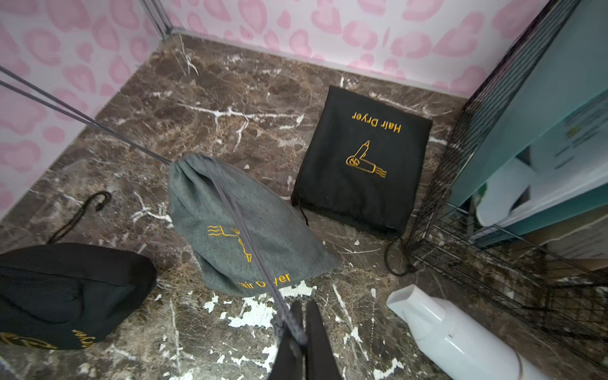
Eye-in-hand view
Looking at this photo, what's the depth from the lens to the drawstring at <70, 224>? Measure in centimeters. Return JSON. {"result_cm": 36.4}
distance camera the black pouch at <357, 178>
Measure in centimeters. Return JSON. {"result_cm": 36.9}
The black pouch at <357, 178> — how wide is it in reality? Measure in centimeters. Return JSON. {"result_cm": 19.2}
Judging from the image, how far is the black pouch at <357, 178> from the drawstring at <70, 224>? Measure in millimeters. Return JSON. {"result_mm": 499}
